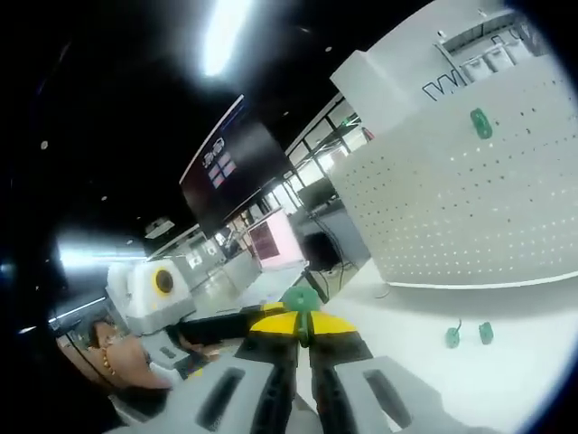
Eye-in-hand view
The distance from the camera to the spot at pixel <395, 175> is 32 cm.
Of the spot at pixel <222, 322> and the spot at pixel <277, 114>, the one farther from the camera is the spot at pixel <277, 114>.
The estimated distance from the spot at pixel <261, 65> to the spot at pixel <384, 150> is 239 cm.
In this photo, of the spot at pixel <261, 65> and the spot at pixel <384, 150>, the more distant one is the spot at pixel <261, 65>.
From the lens, the spot at pixel <276, 307> is about 18 cm away.
A straight line from the spot at pixel <222, 322> to the spot at pixel <276, 307> would be 6 cm long.
